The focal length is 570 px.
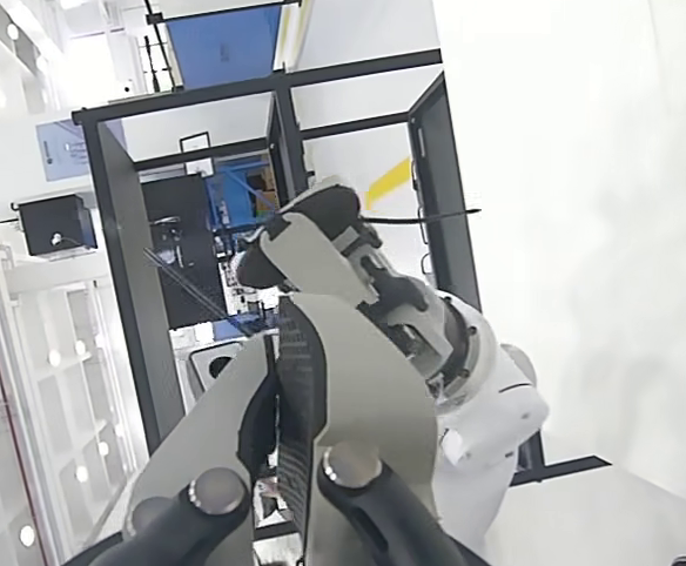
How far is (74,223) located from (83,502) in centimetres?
246.9

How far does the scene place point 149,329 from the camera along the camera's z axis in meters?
0.927

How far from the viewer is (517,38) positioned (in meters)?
0.502

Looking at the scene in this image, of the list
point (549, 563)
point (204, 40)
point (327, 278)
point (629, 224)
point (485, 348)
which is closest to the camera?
point (327, 278)

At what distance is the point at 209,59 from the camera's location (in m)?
4.174

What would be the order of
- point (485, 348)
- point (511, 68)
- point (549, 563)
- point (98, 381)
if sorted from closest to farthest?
point (485, 348), point (511, 68), point (549, 563), point (98, 381)

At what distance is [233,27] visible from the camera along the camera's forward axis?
154.54 inches

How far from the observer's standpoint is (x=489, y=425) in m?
0.360

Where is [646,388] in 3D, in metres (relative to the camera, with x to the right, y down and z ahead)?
(0.217, 0.078, 0.418)

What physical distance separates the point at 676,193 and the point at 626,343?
0.123m

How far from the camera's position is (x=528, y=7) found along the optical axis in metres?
0.479

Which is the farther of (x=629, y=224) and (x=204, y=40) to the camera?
(x=204, y=40)

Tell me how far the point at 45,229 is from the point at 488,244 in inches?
161.82

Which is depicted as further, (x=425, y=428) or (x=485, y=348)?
(x=485, y=348)

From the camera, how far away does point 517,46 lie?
50.5 cm

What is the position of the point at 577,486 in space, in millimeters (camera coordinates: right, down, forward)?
(601, 535, 1495)

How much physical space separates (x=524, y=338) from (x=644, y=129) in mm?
258

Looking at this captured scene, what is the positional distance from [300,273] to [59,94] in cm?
564.1

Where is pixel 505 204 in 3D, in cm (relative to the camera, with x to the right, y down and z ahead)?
(15.8, -7.4, 57.3)

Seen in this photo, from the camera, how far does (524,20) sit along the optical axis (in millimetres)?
485

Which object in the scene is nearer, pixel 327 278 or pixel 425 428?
pixel 425 428

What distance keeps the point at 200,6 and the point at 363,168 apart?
1720mm

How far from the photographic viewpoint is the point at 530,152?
0.514 metres
